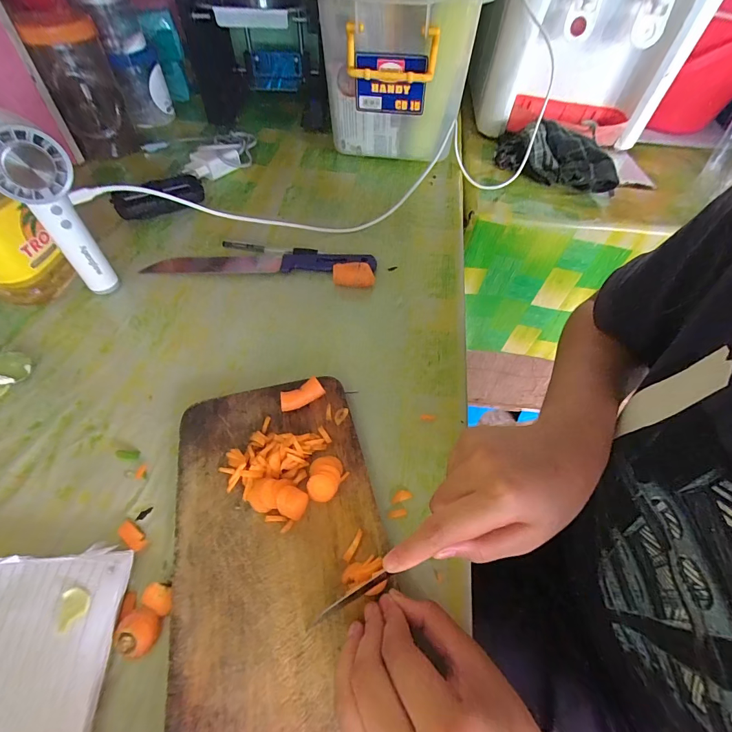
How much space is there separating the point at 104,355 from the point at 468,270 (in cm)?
52.4

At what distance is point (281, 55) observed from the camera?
0.721 metres

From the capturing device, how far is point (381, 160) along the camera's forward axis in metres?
0.601

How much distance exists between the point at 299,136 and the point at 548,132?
43.0cm

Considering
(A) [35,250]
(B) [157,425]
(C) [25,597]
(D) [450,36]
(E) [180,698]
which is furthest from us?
(D) [450,36]

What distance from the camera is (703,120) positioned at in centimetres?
73.3

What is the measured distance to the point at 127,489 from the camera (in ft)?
0.915

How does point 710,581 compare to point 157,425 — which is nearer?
point 710,581

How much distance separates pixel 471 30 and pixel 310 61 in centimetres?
37.5

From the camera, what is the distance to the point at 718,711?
184 mm

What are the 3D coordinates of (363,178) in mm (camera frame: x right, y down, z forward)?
(-3, -282, 552)

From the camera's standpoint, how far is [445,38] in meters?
0.466

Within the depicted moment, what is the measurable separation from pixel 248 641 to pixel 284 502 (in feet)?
0.257

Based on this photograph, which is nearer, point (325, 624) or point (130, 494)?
point (325, 624)

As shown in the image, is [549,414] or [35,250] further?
[35,250]

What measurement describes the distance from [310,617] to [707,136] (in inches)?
43.47

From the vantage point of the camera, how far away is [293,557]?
244mm

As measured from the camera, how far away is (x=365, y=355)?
0.365 metres

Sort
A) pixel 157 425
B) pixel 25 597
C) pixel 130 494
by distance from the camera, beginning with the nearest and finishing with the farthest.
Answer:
pixel 25 597 < pixel 130 494 < pixel 157 425

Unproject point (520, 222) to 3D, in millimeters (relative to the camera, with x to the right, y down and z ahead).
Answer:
(235, -218, 556)

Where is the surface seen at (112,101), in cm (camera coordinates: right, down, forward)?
(-38.1, -39.7, 55.1)

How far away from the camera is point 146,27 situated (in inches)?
24.30

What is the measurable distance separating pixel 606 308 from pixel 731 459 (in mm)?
176
